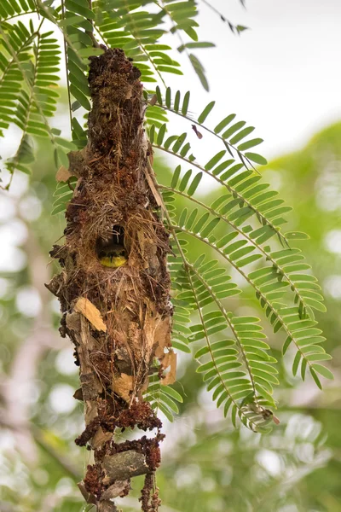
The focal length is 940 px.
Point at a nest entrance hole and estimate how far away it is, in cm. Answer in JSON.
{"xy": [112, 248], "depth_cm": 59.9}
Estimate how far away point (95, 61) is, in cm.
54.6
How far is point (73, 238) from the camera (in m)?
0.55
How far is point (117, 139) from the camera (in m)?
0.55
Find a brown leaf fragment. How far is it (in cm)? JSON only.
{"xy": [90, 313], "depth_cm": 51.9}
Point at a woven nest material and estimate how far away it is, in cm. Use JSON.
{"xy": [130, 288], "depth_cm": 54.0}
